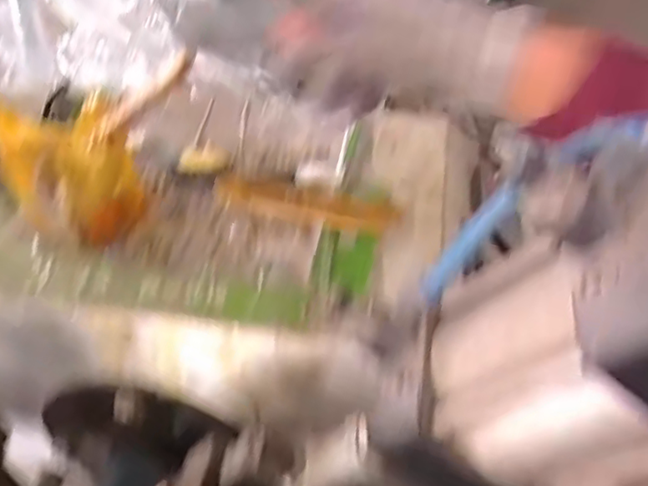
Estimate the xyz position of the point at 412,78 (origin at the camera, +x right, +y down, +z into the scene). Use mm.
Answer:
(51, -94, 370)

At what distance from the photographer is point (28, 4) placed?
72.98 inches

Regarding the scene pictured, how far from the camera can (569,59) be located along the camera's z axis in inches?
12.91

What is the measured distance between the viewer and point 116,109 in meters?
0.425

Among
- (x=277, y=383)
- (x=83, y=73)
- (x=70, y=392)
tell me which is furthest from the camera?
(x=83, y=73)

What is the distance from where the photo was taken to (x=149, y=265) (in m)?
0.439

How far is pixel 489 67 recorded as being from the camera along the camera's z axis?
0.341m

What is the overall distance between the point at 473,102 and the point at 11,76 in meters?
1.701

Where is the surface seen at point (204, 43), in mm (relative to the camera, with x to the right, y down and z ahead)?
(-350, -584, 1869)

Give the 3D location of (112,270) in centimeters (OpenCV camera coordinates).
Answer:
(-14.6, 1.9, 43.8)

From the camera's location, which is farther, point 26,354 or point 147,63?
point 147,63

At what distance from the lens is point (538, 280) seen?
0.226 metres

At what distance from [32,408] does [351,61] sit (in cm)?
38.9

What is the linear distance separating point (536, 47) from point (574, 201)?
156 millimetres

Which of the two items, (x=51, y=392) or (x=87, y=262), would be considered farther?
(x=51, y=392)

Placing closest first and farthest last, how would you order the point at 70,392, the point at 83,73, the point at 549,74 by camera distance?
the point at 549,74, the point at 70,392, the point at 83,73

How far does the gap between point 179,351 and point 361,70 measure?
0.706 ft

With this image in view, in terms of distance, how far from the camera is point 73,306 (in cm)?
42.0

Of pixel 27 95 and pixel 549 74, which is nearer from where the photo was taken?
pixel 549 74

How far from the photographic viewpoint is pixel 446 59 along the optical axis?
0.342 m

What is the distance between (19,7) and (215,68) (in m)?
0.599

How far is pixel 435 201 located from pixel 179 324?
8.54 inches

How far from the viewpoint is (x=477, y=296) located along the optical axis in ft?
0.858
